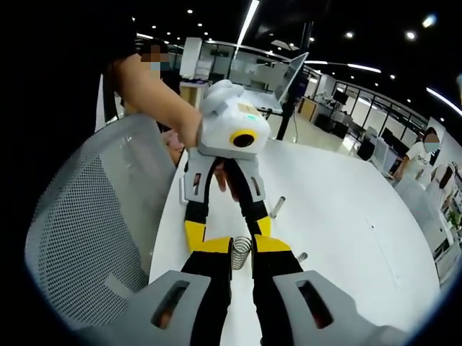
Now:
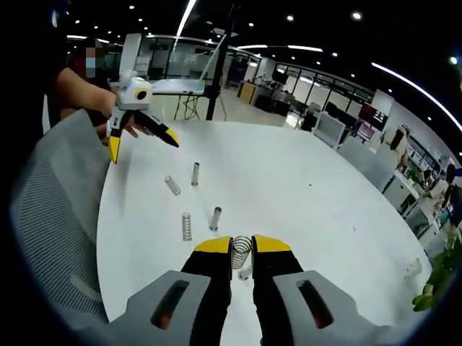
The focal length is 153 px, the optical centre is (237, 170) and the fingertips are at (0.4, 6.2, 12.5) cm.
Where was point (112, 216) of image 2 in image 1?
[170, 232]
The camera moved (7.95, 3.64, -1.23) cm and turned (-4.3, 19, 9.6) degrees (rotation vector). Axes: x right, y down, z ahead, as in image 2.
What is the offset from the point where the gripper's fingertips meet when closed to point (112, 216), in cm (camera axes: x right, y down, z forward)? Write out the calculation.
Same point in image 1: (170, 232)
Lens distortion: too large to triangulate
Depth by eye ≈ 20.8 cm
Right of the camera ≈ -23.9 cm
Down from the camera ≈ 8.9 cm
Offset = (right, down, depth) − fingertips = (-23.9, 8.9, 20.8) − (0.4, 6.2, 12.5) = (-24.3, 2.7, 8.3) cm
Between the fingers? no
